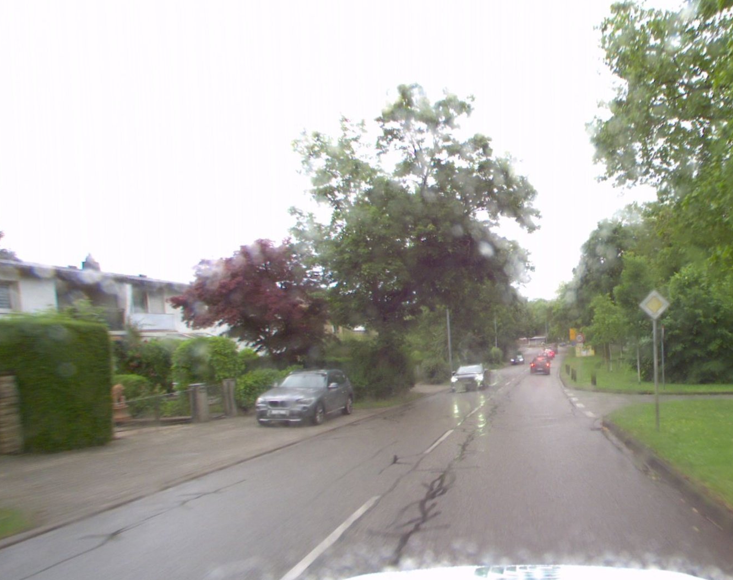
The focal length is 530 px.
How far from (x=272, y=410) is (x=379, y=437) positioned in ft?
15.6

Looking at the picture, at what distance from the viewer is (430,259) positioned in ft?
74.8

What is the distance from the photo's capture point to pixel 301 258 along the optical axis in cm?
2466

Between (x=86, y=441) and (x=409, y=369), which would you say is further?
(x=409, y=369)

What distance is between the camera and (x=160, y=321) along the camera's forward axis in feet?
104

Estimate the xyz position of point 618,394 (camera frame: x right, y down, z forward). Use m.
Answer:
(10.45, 4.17, 20.26)

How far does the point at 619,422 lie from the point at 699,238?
28.1 ft

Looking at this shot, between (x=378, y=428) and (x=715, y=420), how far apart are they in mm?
8039

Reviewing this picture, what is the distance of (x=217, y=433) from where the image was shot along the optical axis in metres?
14.8

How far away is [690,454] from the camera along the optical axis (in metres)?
6.12

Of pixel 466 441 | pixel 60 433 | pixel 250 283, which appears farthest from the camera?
pixel 250 283

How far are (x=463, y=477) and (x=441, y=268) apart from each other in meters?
15.2

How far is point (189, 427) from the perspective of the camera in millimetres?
16249

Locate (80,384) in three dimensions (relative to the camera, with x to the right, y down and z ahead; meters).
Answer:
(-5.60, 2.00, 12.78)

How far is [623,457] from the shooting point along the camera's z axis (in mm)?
7239

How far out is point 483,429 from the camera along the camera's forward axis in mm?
11469

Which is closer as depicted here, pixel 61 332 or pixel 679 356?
pixel 61 332

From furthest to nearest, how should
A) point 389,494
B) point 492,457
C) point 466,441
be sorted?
point 466,441 → point 492,457 → point 389,494

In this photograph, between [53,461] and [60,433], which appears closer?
[53,461]

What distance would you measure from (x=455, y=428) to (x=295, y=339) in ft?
43.9

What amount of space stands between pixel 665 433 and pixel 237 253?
61.1ft

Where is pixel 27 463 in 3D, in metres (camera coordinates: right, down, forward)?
(-5.72, 3.11, 11.03)

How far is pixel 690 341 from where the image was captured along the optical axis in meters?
25.3
